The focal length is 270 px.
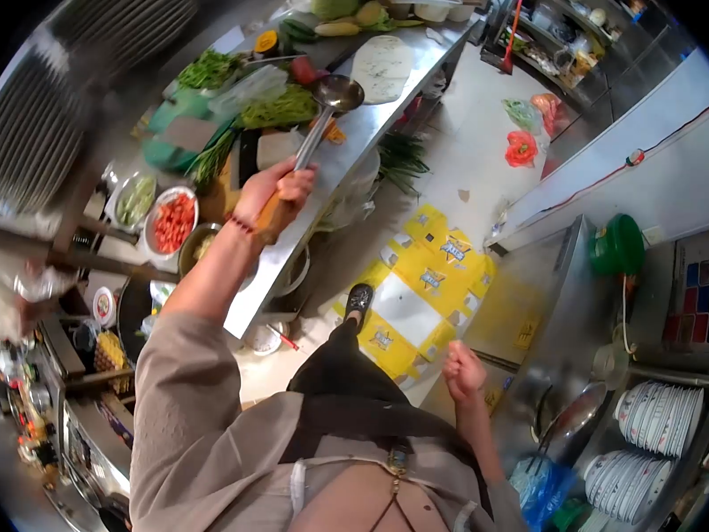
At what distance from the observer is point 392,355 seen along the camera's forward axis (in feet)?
4.582

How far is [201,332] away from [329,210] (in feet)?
2.616

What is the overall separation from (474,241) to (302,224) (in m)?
1.260

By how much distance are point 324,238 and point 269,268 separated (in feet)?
2.453

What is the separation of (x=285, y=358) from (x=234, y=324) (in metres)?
0.873

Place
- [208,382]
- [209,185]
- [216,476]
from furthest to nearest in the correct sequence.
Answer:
[209,185] > [208,382] > [216,476]

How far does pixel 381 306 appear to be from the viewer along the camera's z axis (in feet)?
4.823

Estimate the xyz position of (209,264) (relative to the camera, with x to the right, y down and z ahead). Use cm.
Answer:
(-17.4, -0.4, 29.7)

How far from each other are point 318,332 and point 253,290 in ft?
3.147

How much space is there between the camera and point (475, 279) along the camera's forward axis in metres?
1.528

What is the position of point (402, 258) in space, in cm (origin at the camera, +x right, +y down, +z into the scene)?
(27.8, -4.6, 155.3)

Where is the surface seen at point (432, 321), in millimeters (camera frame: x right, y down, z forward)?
(435, 304, 1451)

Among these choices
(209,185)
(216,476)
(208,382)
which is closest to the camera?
(216,476)

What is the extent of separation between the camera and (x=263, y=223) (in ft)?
0.919

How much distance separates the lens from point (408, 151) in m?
1.435

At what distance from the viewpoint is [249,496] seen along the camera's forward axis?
0.416 ft

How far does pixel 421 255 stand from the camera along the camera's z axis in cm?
155.3

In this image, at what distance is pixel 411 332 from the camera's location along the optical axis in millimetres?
1434

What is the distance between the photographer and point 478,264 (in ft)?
5.105

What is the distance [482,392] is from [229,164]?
814 mm

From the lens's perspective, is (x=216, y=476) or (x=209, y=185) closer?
(x=216, y=476)

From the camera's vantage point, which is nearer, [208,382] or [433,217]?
[208,382]
